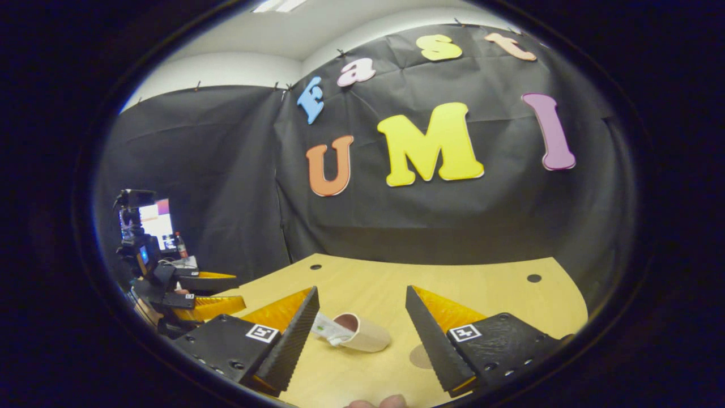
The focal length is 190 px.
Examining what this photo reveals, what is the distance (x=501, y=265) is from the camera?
477mm

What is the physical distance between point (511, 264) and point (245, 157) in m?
1.54

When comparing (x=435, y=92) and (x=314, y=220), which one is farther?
(x=314, y=220)

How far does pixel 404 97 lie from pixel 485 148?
0.42 metres

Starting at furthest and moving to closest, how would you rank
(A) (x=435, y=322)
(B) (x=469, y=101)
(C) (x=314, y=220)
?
1. (C) (x=314, y=220)
2. (B) (x=469, y=101)
3. (A) (x=435, y=322)

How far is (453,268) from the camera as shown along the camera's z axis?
1.851 ft

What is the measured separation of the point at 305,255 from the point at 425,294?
0.98 m

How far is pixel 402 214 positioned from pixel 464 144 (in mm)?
361

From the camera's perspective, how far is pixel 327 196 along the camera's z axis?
2.920ft

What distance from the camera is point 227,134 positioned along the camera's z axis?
0.93 m

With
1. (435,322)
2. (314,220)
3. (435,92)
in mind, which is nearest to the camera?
(435,322)

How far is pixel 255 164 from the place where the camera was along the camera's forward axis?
1.02 meters

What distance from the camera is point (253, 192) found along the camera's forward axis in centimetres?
98.9

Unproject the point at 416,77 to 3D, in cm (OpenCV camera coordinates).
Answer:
(22.7, -65.9, 58.3)

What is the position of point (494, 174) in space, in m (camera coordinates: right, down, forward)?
(0.400, -0.122, 0.452)

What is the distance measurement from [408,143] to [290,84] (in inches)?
65.32

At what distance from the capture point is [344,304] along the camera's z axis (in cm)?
46.6

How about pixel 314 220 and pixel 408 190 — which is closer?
pixel 408 190

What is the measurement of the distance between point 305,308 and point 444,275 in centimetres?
55.7

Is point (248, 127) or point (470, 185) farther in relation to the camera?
point (248, 127)

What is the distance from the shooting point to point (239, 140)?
3.198 ft

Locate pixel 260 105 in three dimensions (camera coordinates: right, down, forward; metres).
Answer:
(-0.870, -0.976, 1.097)

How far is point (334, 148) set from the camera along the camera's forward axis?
34.45 inches
